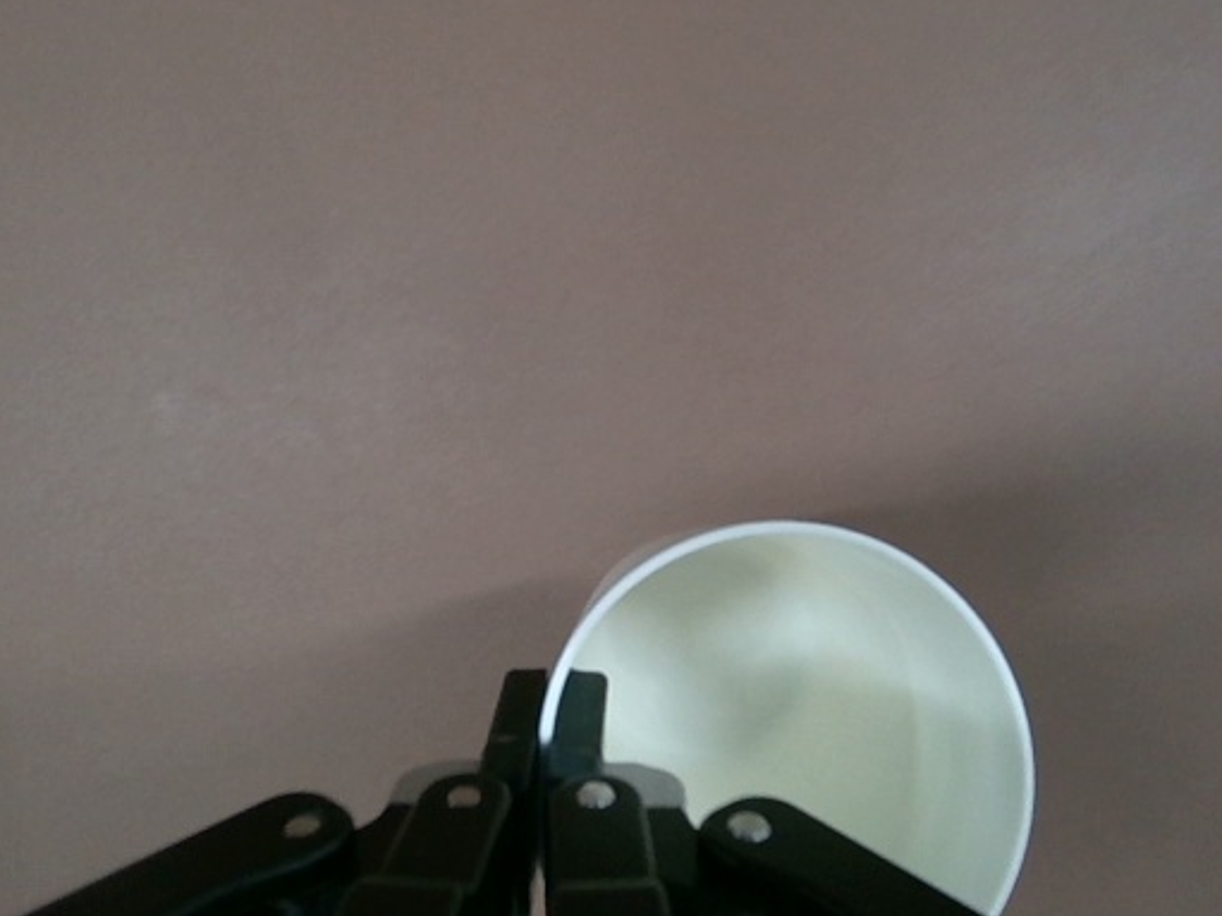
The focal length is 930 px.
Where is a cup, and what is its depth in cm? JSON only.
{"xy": [797, 663], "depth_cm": 21.0}
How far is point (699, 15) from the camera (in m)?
0.29
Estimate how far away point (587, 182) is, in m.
0.29
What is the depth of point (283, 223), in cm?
29.3
